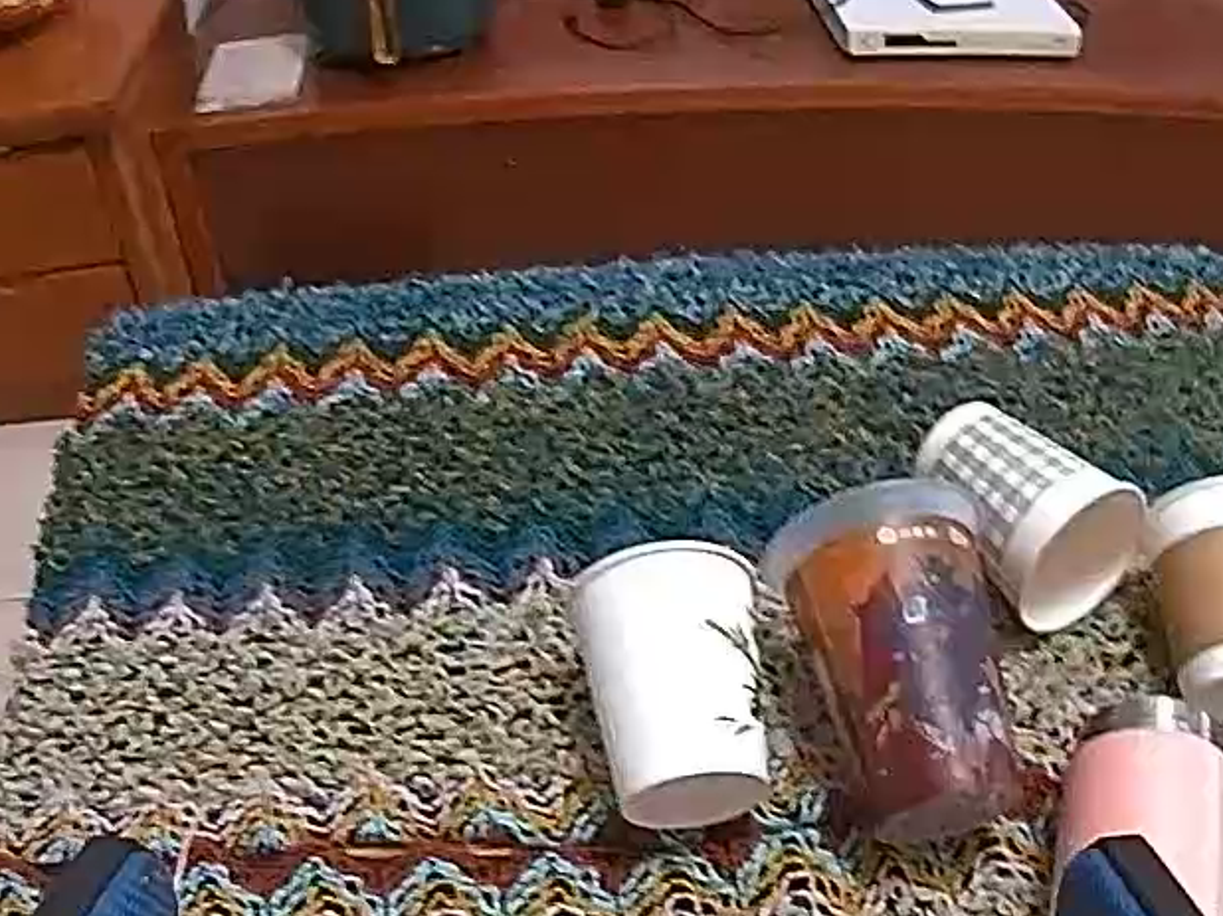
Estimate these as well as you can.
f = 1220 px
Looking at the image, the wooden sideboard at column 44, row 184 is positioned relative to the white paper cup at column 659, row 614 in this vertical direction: up.
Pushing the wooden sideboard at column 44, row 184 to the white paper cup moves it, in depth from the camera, closer
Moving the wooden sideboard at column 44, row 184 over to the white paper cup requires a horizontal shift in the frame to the right.
